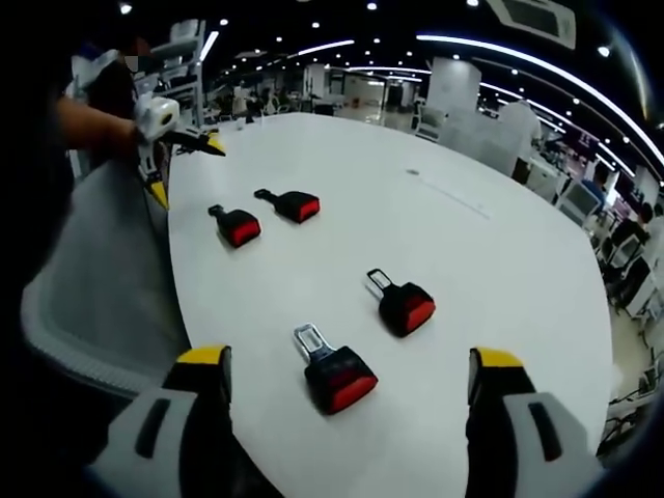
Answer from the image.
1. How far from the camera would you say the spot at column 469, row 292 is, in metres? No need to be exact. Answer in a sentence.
The estimated depth of the spot at column 469, row 292 from the camera is 0.27 metres.
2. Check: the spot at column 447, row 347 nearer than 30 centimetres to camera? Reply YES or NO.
YES
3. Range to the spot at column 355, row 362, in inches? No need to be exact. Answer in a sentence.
The range from the camera to the spot at column 355, row 362 is 7 inches.
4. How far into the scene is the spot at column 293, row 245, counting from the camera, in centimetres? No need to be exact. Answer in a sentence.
The camera is separated from the spot at column 293, row 245 by 31 centimetres.
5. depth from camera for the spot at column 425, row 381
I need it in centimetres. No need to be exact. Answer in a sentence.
The spot at column 425, row 381 is at a depth of 18 centimetres.
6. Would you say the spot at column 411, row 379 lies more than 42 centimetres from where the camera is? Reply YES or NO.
NO
